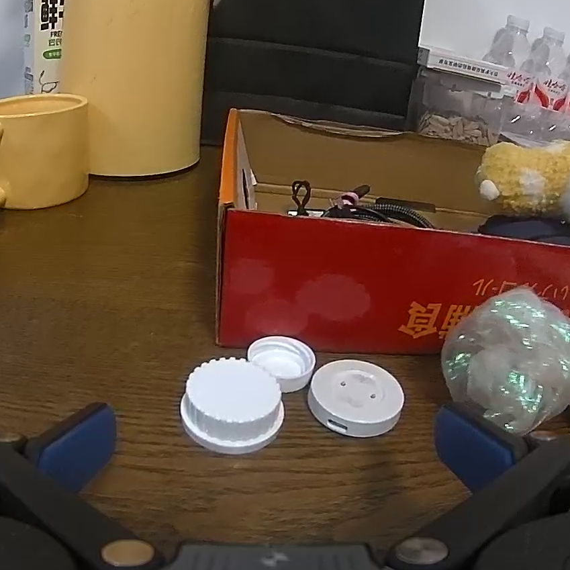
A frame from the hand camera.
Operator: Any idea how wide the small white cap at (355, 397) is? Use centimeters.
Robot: 3.9
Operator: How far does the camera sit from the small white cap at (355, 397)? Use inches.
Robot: 8.0
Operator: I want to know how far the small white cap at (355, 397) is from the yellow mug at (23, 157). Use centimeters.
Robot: 29.1
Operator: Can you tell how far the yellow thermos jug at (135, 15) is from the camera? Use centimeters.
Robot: 36.3
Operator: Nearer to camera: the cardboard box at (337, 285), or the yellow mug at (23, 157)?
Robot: cardboard box
